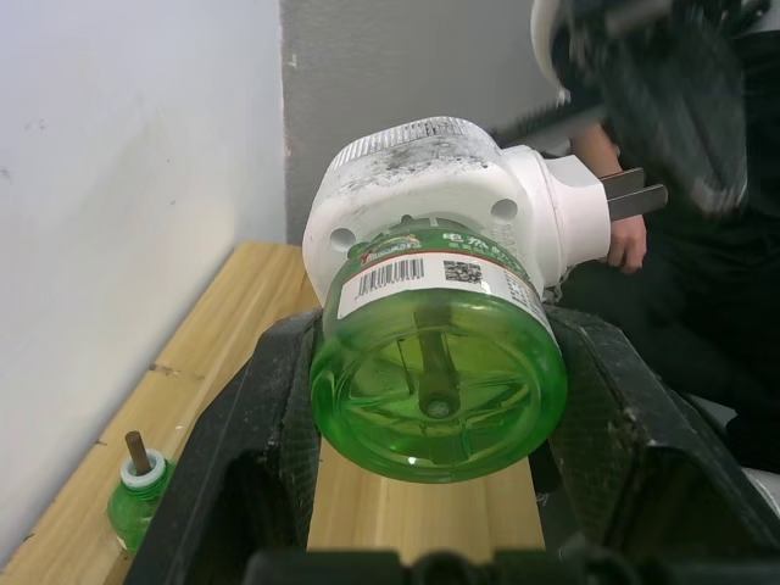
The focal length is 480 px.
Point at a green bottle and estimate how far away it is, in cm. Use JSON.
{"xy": [440, 372], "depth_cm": 7.8}
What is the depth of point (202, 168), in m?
0.435
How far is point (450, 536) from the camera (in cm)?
28.1
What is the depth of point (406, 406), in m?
0.082
